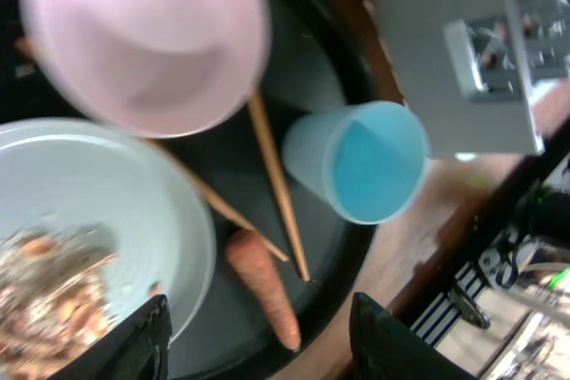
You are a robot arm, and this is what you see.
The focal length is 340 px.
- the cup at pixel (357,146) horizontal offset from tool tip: 7.2cm to the right
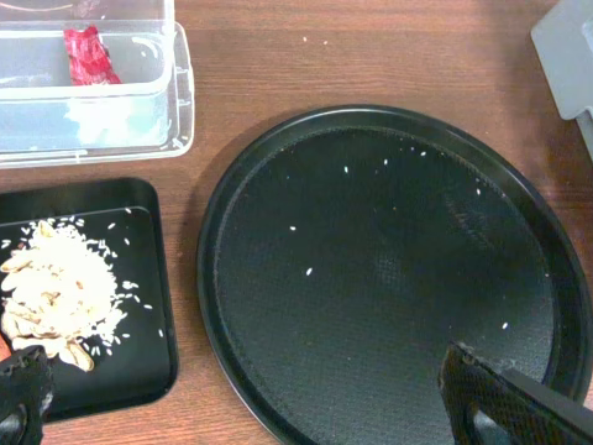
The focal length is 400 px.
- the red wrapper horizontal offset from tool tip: 16.9cm to the left
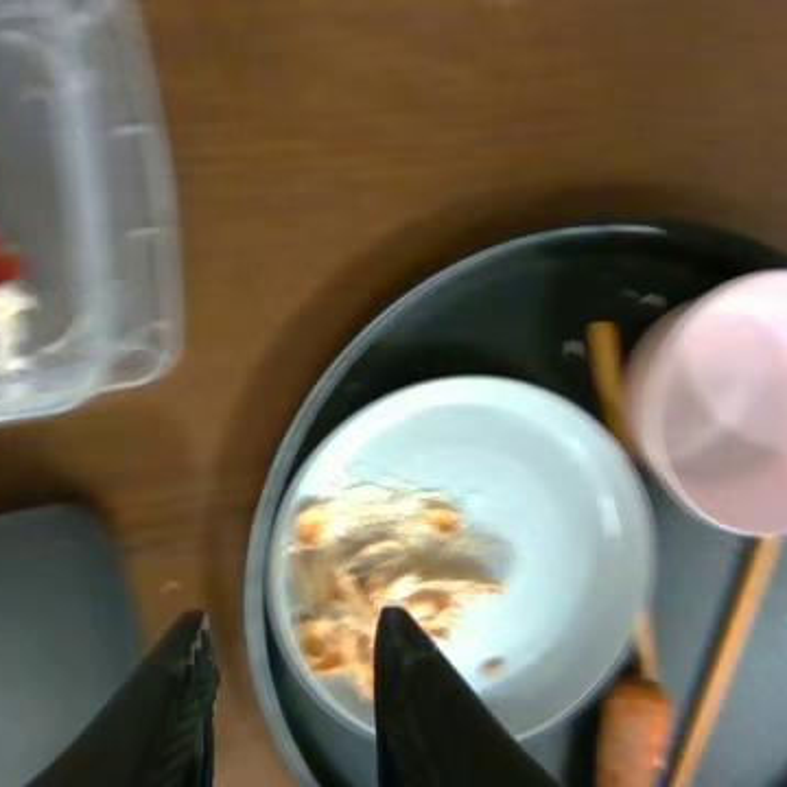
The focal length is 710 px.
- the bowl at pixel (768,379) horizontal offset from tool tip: 23.9cm to the right
